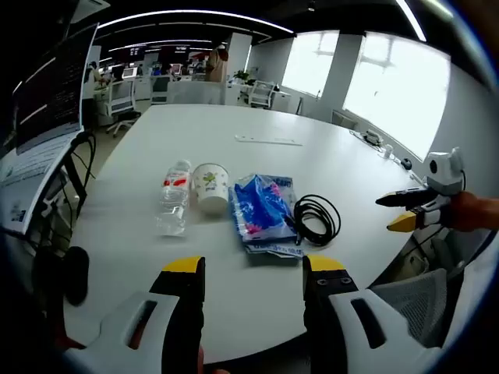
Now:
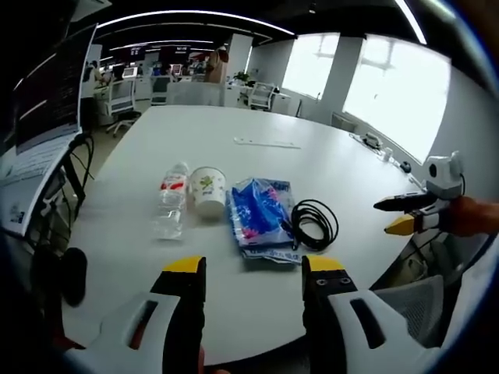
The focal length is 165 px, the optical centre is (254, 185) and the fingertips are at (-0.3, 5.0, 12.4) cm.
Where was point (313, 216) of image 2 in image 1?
[315, 212]
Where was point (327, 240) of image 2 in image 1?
[329, 235]
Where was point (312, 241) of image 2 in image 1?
[315, 236]
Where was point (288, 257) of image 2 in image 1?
[291, 252]
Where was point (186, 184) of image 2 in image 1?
[189, 180]
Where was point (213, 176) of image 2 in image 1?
[216, 172]
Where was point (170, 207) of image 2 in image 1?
[173, 203]
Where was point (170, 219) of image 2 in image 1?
[173, 215]
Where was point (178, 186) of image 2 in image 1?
[180, 182]
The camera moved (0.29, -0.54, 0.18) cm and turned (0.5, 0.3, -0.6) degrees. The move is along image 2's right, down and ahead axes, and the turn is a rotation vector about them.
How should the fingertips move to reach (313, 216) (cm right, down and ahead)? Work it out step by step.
In image 1: (315, 212)
Lens distortion: small
Without the rotation = (315, 212) rotated by (-0.5, -0.3, 0.6) degrees = (314, 214)
Parallax in y = 214 − 216 = -2 px, too small to triangulate
Depth by eye ≈ 35.4 cm
Right of the camera ≈ 13.3 cm
Down from the camera ≈ 7.2 cm
From the fingertips = (right, down, depth) − fingertips = (13.3, 7.2, 35.4) − (-0.3, 5.0, 12.4) = (13.6, 2.2, 23.0) cm
Between the fingers? no
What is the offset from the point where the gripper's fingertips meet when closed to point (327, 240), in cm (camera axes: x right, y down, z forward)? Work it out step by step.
In image 1: (329, 235)
Lens distortion: too large to triangulate
Depth by eye ≈ 29.4 cm
Right of the camera ≈ 14.5 cm
Down from the camera ≈ 11.0 cm
From the fingertips = (right, down, depth) − fingertips = (14.5, 11.0, 29.4) − (-0.3, 5.0, 12.4) = (14.8, 6.0, 17.0) cm
Between the fingers? no
